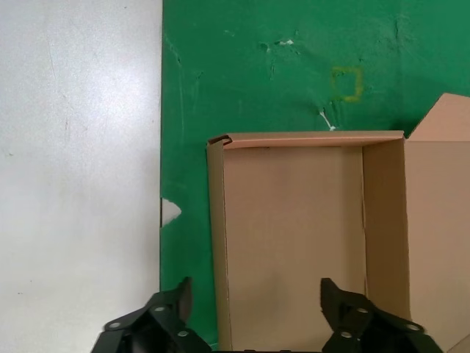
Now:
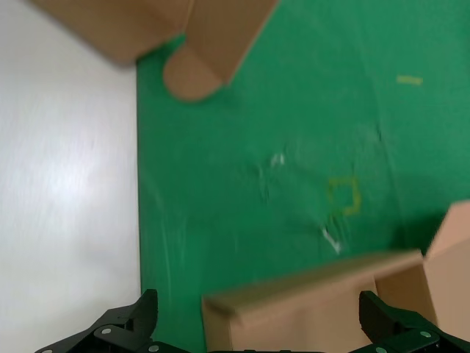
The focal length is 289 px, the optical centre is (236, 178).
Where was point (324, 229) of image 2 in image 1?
[321, 112]
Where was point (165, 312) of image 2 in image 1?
[178, 149]
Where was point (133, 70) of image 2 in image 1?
out of view
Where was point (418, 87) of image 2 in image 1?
out of view
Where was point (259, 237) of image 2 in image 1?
[261, 105]
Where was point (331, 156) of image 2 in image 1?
[340, 45]
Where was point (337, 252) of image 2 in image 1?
[331, 129]
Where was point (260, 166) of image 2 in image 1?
[269, 45]
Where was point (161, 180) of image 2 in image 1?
[181, 44]
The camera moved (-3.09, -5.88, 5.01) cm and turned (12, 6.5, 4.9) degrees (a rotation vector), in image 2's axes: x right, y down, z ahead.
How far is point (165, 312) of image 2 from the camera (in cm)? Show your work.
Match in image 1: (178, 149)
Lens distortion: small
Corrected for the turn = (178, 149) rotated by (-12, -6.5, -4.9) degrees = (143, 216)
Shift in y = 216 - 312 = -96 px
Pixels from centre = 216 - 178 = 38 px
Depth = (focal length * move down - pixels from centre * move ahead) / shift = (289 * (-5.88) - 38 * 5.01) / (-96) = (-1699.32 - 190.38) / (-96) = -1889.7 / (-96) = 19.7 cm
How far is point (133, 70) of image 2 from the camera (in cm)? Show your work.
Match in image 1: out of view, so can't triangulate
Depth ≈ 22.3 cm
